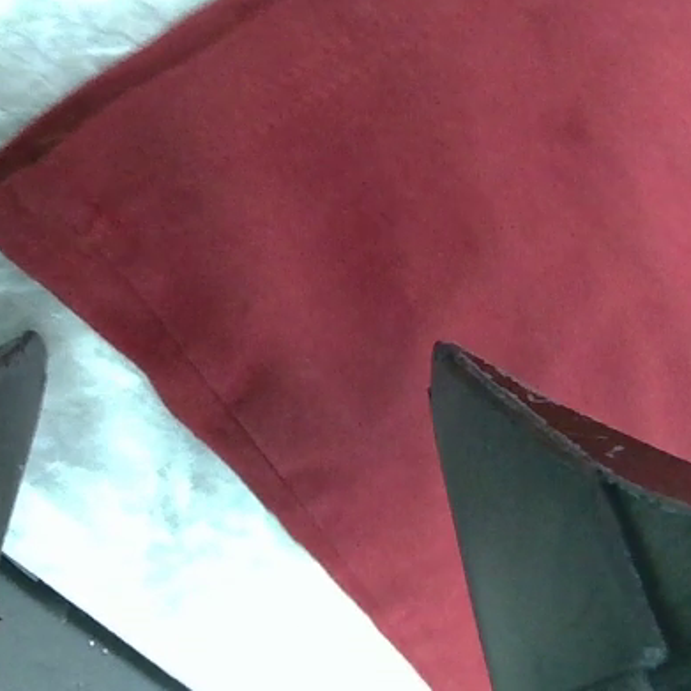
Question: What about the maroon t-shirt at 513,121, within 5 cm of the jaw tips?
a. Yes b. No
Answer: b.

